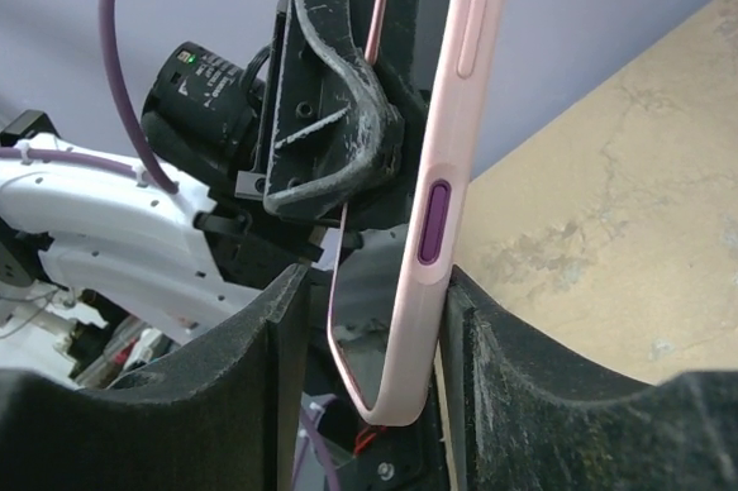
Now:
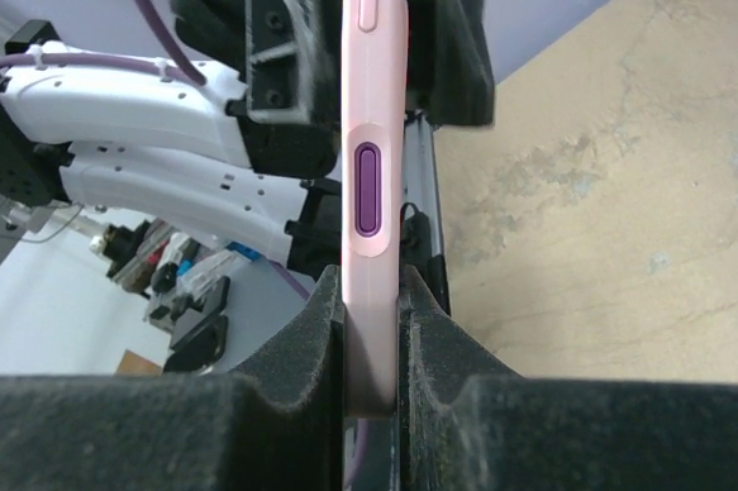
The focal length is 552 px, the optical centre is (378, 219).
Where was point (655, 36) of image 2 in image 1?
[633, 126]
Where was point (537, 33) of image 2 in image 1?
[517, 126]
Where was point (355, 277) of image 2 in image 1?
moved
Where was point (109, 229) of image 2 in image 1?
[76, 326]
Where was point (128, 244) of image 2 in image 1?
[95, 343]
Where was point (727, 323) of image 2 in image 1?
out of view
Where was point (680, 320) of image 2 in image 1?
hidden
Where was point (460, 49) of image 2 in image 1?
moved
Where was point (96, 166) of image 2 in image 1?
[74, 251]
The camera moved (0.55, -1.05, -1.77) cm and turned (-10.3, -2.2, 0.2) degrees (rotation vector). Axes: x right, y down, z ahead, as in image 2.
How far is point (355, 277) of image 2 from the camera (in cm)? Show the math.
In image 1: it moved, so can't triangulate
Depth ≈ 10.4 cm
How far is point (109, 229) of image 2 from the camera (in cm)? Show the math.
In image 1: (76, 326)
Lens distortion: small
With the camera's turn undone = (76, 326) rotated by (10.3, 2.2, -0.2) degrees = (108, 225)
Shift in y = 225 − 229 = -4 px, too small to triangulate
Depth ≈ 165.7 cm
